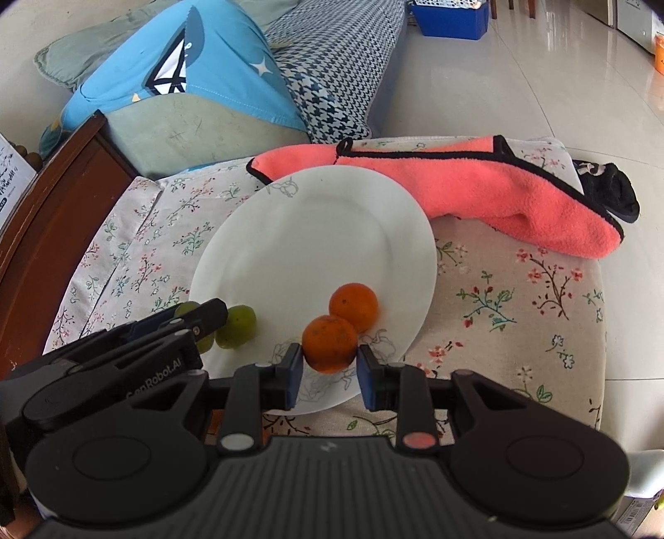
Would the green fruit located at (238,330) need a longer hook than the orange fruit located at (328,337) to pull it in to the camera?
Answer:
yes
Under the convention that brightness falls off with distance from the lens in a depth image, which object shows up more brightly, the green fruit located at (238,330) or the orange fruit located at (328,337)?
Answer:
the orange fruit
